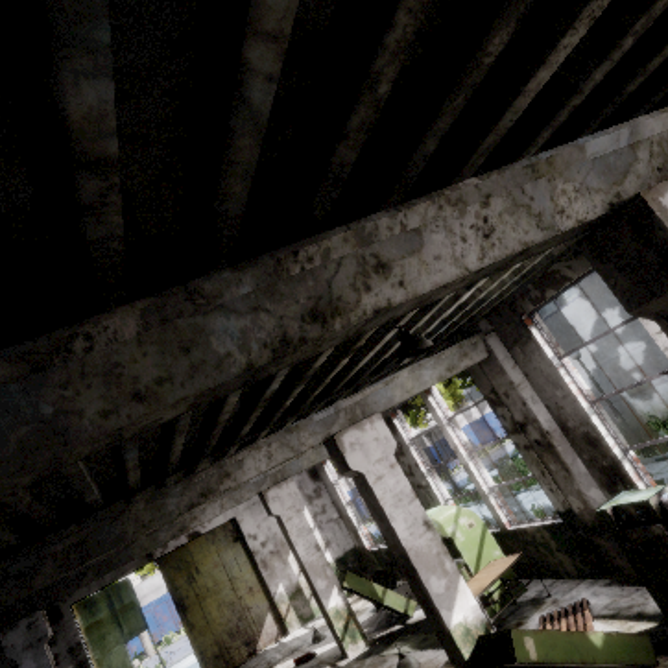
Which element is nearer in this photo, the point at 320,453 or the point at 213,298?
the point at 213,298

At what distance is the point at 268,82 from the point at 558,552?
36.8 ft

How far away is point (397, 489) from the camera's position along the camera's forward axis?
866cm

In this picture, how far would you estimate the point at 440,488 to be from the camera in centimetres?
1417

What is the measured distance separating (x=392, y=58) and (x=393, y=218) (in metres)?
0.89

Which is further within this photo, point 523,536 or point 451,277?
point 523,536

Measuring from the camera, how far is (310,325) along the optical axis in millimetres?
2632

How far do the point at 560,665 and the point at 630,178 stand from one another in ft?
18.8

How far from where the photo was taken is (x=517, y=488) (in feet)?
75.7

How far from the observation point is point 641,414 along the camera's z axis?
21.3 m

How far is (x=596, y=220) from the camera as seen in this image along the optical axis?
3.52 metres

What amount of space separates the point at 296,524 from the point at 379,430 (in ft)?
19.9

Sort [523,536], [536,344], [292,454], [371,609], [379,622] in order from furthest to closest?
[371,609] > [379,622] > [523,536] > [536,344] > [292,454]

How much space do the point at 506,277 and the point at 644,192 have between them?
14.9 ft

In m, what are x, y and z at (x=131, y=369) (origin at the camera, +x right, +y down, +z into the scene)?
(-0.81, 0.14, 2.28)

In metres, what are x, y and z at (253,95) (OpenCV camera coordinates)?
(-0.25, -0.75, 1.79)

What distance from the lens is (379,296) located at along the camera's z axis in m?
2.79

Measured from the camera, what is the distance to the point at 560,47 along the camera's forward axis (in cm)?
260

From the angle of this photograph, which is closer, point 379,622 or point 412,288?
point 412,288

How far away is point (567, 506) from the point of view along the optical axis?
34.1ft

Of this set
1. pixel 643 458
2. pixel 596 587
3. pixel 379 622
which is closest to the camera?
pixel 596 587

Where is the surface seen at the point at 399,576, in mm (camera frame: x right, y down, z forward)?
(1836, 7096, 18008)

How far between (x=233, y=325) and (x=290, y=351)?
0.93 feet
